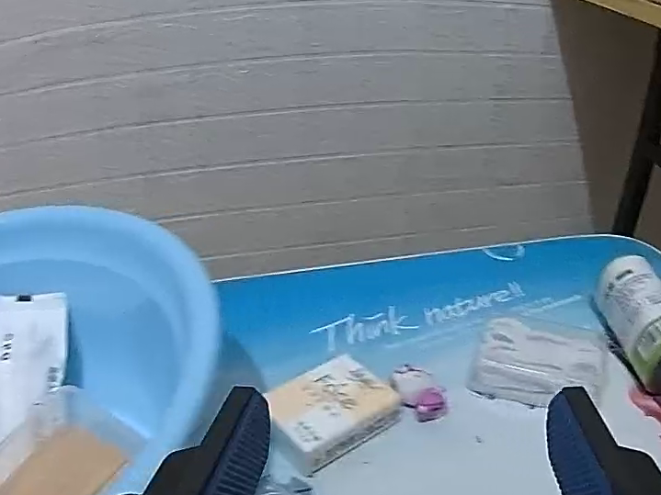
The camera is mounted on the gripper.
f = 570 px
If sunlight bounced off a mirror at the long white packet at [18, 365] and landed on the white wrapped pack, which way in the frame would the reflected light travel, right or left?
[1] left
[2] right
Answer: 2
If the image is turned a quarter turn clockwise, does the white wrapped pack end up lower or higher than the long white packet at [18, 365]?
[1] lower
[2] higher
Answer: 1
